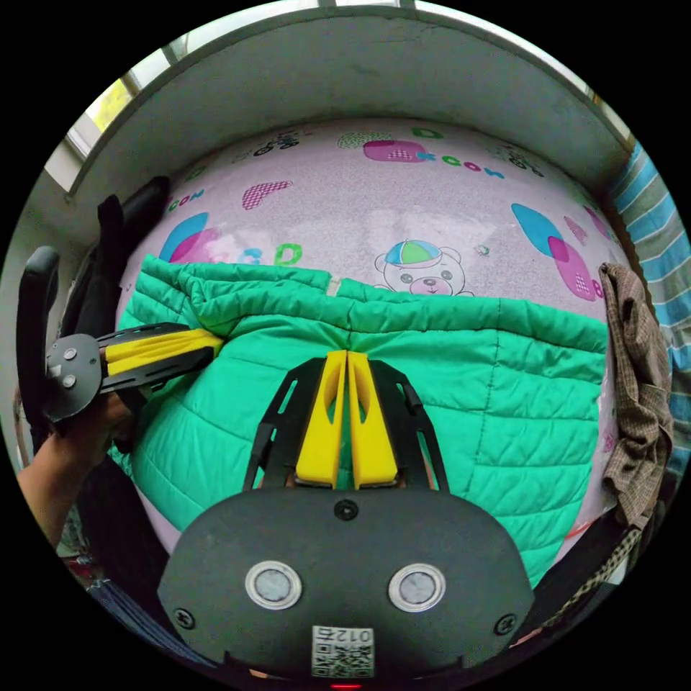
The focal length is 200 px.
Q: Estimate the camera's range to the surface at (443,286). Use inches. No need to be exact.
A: The camera is 7 in from the surface at (443,286).
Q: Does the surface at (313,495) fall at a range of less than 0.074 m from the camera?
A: Yes.
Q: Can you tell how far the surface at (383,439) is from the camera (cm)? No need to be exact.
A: I'd estimate 7 cm.
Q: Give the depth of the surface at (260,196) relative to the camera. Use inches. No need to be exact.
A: I'd estimate 9 in.
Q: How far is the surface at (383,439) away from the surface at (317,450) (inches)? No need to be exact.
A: They're about 1 in apart.
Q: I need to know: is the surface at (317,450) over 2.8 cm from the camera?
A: Yes.
